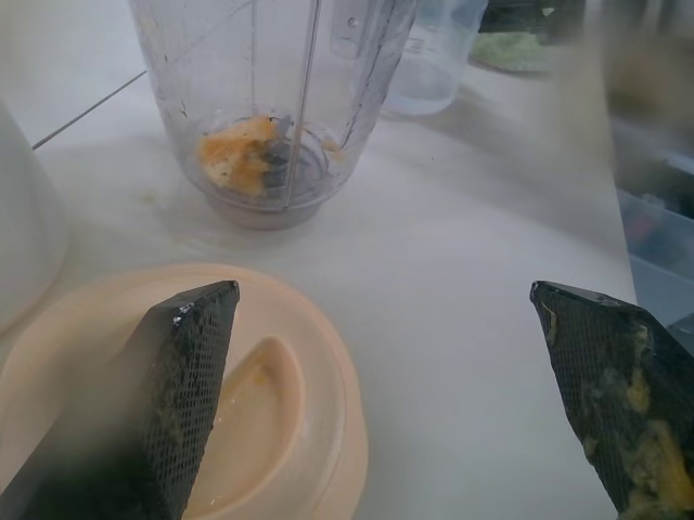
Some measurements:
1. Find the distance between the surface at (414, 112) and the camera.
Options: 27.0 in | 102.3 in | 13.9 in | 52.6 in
13.9 in
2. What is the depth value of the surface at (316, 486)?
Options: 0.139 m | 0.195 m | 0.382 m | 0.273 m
0.139 m
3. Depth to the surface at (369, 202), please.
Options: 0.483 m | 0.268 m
0.268 m
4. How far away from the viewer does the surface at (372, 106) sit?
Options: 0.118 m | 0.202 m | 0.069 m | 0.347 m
0.202 m
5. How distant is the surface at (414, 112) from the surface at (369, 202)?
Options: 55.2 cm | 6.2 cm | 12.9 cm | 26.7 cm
12.9 cm
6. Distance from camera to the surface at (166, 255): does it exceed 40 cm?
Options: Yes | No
No
